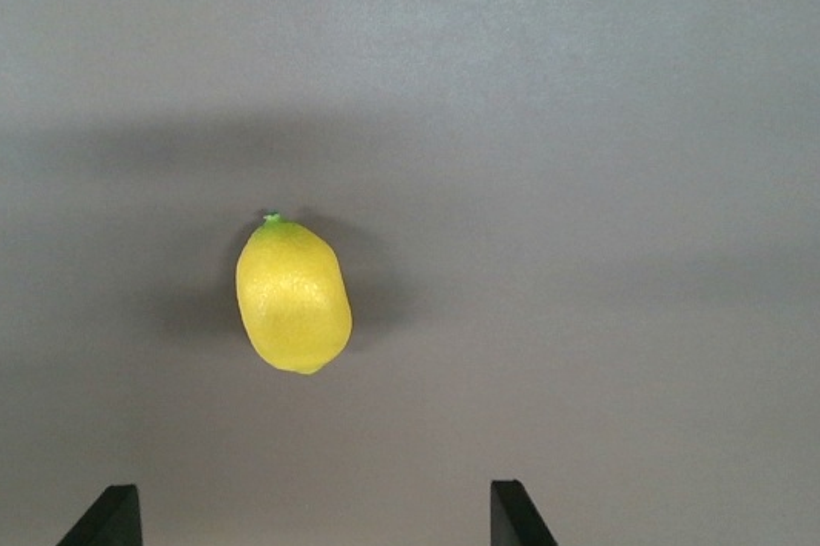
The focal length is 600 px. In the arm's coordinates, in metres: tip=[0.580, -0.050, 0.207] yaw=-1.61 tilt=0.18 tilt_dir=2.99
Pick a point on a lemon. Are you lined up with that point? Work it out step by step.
Lemon: pixel (296, 312)
Going straight down, the gripper lands at: (338, 294)
Gap right in the image ~ -0.022 m
Gap up in the image ~ -0.006 m
Image right, in the arm's axes = (cos(yaw), sin(yaw)) = (cos(-1.61), sin(-1.61)) = (-0.039, -0.999)
Image up, in the arm's axes = (-sin(yaw), cos(yaw)) = (0.999, -0.039)
Move = gap right * image right + gap up * image up = -0.022 * (-0.039, -0.999) + (-0.006) * (0.999, -0.039) = (-0.005, 0.022) m
New position = tip + move = (0.580, -0.050) + (-0.005, 0.022) = (0.575, -0.028) m
Distance to move = sqrt((-0.005)**2 + 0.022**2) = 0.023 m
Lined up (within 0.02 m)? 0.023 >= 0.02, so no
